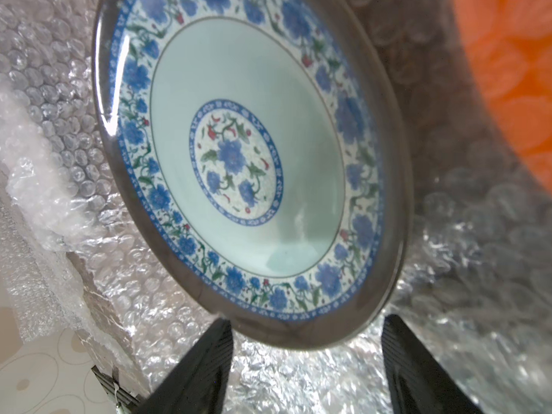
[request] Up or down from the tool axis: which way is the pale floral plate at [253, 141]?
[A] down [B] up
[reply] B
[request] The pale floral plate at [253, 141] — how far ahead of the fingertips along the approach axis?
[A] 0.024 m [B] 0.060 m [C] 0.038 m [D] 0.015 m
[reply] C
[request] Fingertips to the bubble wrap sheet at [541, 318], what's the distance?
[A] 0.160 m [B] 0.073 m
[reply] B
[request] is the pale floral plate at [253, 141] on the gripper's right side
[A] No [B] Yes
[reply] A
